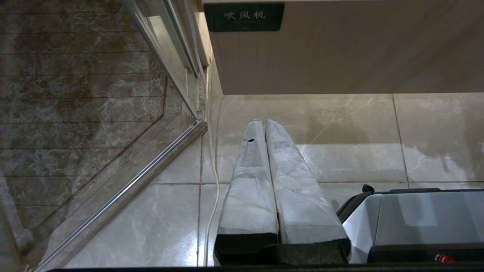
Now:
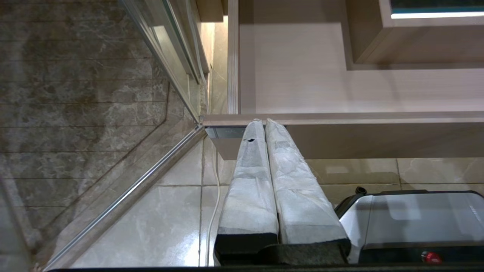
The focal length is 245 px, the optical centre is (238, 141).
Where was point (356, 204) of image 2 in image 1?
[365, 203]
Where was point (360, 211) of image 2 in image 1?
[369, 210]
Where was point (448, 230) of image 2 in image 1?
[463, 231]
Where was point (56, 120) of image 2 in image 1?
[49, 116]
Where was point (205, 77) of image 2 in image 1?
[204, 71]
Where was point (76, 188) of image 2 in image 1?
[70, 186]
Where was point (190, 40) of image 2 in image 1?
[187, 32]
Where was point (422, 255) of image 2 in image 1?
[436, 258]
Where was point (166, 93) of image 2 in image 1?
[164, 87]
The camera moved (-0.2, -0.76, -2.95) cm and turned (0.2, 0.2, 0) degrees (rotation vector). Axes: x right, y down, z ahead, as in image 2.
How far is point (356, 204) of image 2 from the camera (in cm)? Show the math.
Same point in image 1: (365, 203)
Lens distortion: small
With the camera's turn undone = (365, 203) rotated by (-0.2, -0.2, 0) degrees = (364, 204)
Shift in x = 364 - 356 = 8 px, too small to triangulate
Depth ~ 45.6 cm
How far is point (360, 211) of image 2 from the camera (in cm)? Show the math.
Same point in image 1: (369, 210)
Lens distortion: small
With the camera's turn undone = (369, 210) rotated by (-0.2, -0.2, 0) degrees = (368, 211)
Shift in x = 368 - 360 = 8 px, too small to triangulate
Depth ~ 45.2 cm
